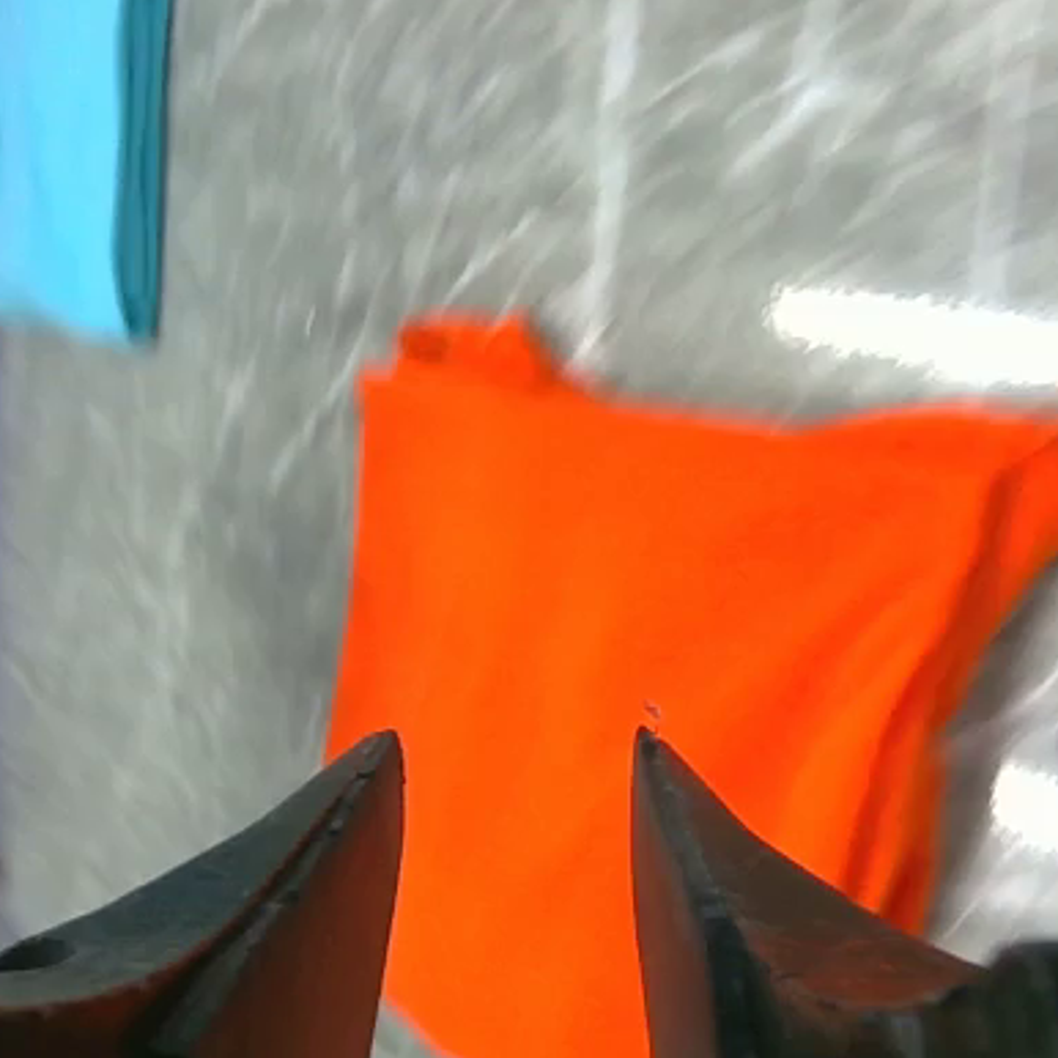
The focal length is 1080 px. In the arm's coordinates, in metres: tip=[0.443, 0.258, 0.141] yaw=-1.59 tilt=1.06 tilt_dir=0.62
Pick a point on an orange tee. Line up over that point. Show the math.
Orange tee: at (587, 566)
Spot straight below the gripper: (885, 686)
Offset right in the image ≈ -0.081 m
Offset up in the image ≈ 0.022 m
Image right, in the arm's axes = (cos(yaw), sin(yaw)) = (cos(-1.59), sin(-1.59)) = (-0.019, -1.000)
Image up, in the arm's axes = (-sin(yaw), cos(yaw)) = (1.000, -0.019)
Move = offset right × image right + offset up × image up = -0.081 × (-0.019, -1.000) + 0.022 × (1.000, -0.019) = (0.024, 0.081) m
New position = tip + move = (0.443, 0.258) + (0.024, 0.081) = (0.467, 0.339) m
Length of the move = √(0.024² + 0.081²) = 0.084 m
Lined up already (within 0.02 m)? 0.084 ≥ 0.02, so no
